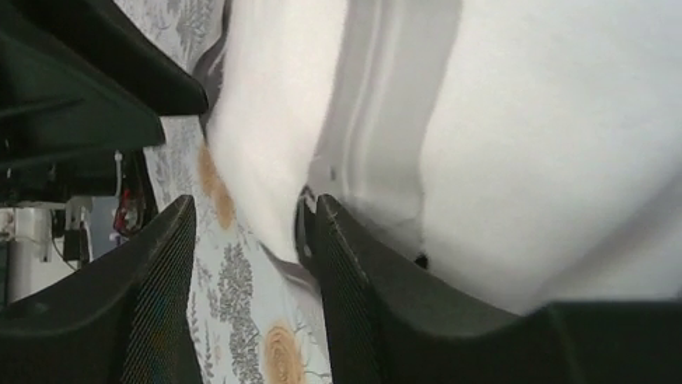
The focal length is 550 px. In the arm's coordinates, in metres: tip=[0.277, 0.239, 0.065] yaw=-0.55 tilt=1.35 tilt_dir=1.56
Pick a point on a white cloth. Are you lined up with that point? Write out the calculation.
White cloth: at (565, 146)
Where the gripper would land if it went straight down: (341, 205)
Error right in the picture ≈ 0.071 m
Error up in the picture ≈ 0.012 m
Picture right, in the arm's axes = (cos(yaw), sin(yaw)) = (cos(-0.55), sin(-0.55)) = (0.853, -0.523)
Picture up, in the arm's axes = (-sin(yaw), cos(yaw)) = (0.523, 0.853)
Move = error right × picture right + error up × picture up = 0.071 × (0.853, -0.523) + 0.012 × (0.523, 0.853) = (0.067, -0.027) m
Target = tip + move = (0.277, 0.239) + (0.067, -0.027) = (0.344, 0.212) m
Length of the move = √(0.067² + (-0.027)²) = 0.072 m
Lined up (within 0.02 m)? 0.072 ≥ 0.02, so no
